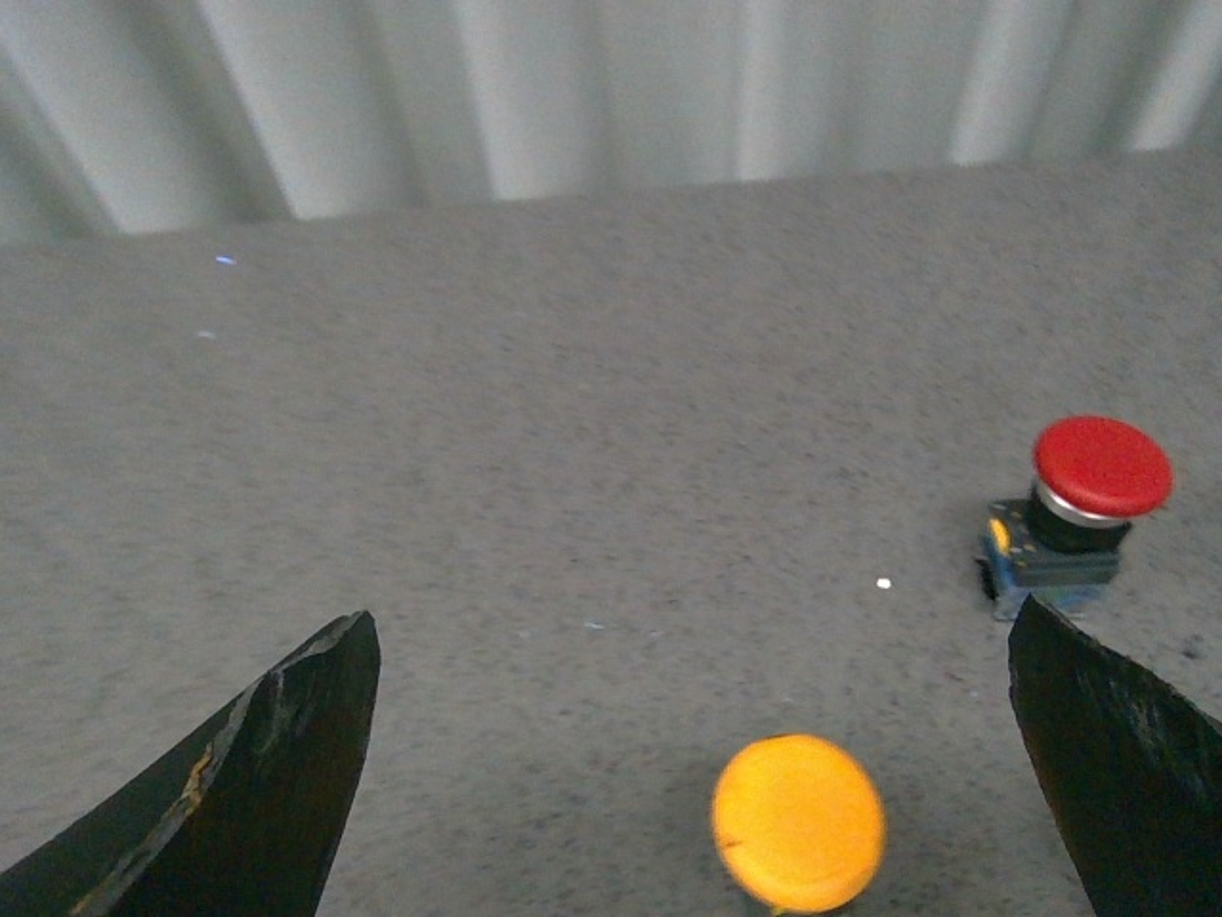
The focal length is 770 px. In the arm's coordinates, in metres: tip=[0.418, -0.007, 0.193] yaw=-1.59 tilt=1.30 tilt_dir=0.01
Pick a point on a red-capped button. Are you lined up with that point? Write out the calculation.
Red-capped button: pixel (1089, 507)
Spot straight below the gripper: below the picture
Offset right in the picture ≈ 0.127 m
Offset up in the picture ≈ 0.096 m
Picture right, in the arm's axes = (cos(yaw), sin(yaw)) = (cos(-1.59), sin(-1.59)) = (-0.019, -1.000)
Picture up, in the arm's axes = (-sin(yaw), cos(yaw)) = (1.000, -0.019)
Move = offset right × picture right + offset up × picture up = 0.127 × (-0.019, -1.000) + 0.096 × (1.000, -0.019) = (0.094, -0.129) m
Goal = tip + move = (0.418, -0.007) + (0.094, -0.129) = (0.512, -0.136) m
Length of the move = √(0.094² + (-0.129)²) = 0.160 m
Lined up (within 0.02 m)? 0.160 ≥ 0.02, so no
